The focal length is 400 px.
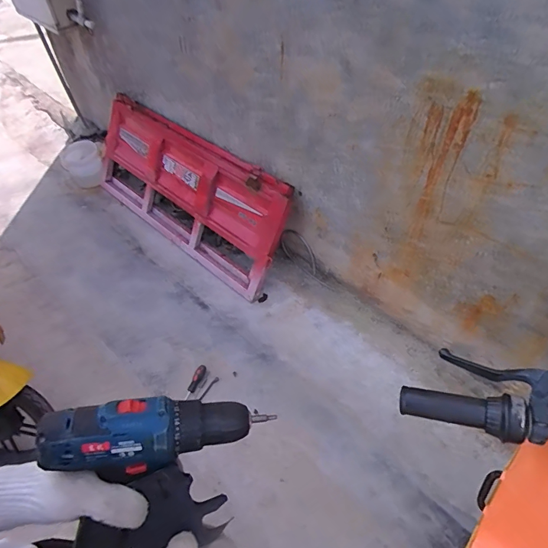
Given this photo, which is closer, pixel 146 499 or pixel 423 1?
pixel 146 499

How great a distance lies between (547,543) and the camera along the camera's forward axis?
837 millimetres

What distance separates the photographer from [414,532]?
3.893 feet

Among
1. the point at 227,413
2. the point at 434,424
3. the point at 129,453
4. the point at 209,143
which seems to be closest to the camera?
the point at 129,453

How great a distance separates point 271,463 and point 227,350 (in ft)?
1.404

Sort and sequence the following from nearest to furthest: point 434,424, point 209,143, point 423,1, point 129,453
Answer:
point 129,453 < point 423,1 < point 434,424 < point 209,143

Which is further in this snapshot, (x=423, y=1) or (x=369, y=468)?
(x=369, y=468)

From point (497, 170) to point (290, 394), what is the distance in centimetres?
95.2

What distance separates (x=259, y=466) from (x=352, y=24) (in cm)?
130.3

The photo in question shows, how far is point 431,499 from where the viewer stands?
1.244m

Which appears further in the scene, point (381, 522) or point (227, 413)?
point (381, 522)

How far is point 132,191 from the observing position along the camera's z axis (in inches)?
75.10

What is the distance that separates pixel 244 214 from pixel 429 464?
1108 millimetres

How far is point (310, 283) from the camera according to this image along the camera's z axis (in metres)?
1.711

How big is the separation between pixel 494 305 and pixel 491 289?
2.48 inches

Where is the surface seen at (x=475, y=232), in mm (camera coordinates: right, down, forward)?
(566, -115, 1134)

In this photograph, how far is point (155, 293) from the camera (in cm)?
167.2

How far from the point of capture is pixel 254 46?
1258 mm

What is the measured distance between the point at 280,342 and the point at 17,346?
36.28 inches

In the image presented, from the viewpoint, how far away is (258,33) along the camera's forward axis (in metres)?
1.212

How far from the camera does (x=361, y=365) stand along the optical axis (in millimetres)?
1483

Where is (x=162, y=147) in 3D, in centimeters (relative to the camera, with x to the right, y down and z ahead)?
(-48.7, -55.1, 175.9)

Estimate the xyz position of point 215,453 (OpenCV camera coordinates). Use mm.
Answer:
(-190, 582, 1310)
